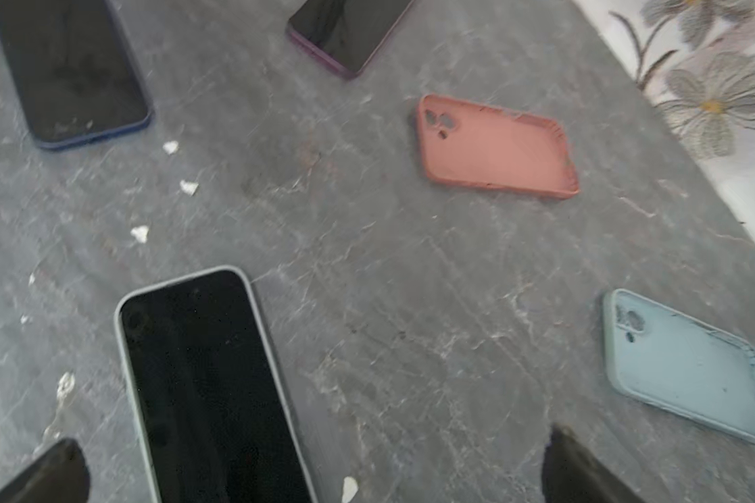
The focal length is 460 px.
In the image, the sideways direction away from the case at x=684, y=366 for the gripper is left.
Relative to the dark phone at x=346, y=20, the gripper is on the left.
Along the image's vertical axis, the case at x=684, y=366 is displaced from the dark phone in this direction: down.
